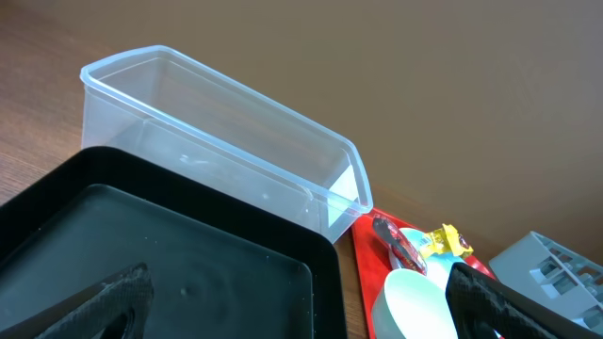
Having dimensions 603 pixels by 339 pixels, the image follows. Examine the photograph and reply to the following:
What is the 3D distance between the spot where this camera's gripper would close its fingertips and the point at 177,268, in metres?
0.213

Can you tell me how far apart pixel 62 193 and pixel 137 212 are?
6.2cm

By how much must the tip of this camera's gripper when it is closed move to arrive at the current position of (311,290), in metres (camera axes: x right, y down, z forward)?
(0.011, 0.095, 0.231)

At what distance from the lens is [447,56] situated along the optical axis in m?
0.538

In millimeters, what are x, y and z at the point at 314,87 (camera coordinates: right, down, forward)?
(22, -156, 572)

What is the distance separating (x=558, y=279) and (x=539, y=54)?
1.261ft

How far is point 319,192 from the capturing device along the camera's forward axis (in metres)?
0.308

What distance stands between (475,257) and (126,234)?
0.568 meters

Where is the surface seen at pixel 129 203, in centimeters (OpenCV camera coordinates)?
(-17.0, 3.3, 30.0)

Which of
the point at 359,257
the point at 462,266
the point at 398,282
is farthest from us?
the point at 359,257

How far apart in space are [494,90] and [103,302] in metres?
0.664

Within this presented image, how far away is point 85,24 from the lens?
52.8 cm

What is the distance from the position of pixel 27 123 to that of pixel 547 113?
0.812 meters

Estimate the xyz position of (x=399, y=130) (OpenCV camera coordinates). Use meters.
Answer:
(0.193, -0.080, 0.611)

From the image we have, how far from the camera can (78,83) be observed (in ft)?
1.365

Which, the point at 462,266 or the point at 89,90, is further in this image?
the point at 89,90

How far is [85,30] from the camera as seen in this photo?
533 mm

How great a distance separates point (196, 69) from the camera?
422mm

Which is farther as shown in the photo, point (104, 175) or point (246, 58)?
point (246, 58)

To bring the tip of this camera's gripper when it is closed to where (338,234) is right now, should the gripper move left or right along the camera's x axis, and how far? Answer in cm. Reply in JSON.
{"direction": "right", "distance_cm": 4.2}

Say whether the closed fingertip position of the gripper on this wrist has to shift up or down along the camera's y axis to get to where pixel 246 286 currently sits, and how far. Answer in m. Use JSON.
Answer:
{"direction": "down", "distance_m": 0.077}

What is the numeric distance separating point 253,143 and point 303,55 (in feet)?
0.646

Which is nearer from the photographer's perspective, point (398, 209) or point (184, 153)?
point (184, 153)

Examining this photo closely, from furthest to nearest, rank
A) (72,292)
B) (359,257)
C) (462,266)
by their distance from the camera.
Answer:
(359,257) > (72,292) > (462,266)

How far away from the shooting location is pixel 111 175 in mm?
300

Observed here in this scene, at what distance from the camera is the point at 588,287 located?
0.590m

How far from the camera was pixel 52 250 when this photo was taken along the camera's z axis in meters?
0.231
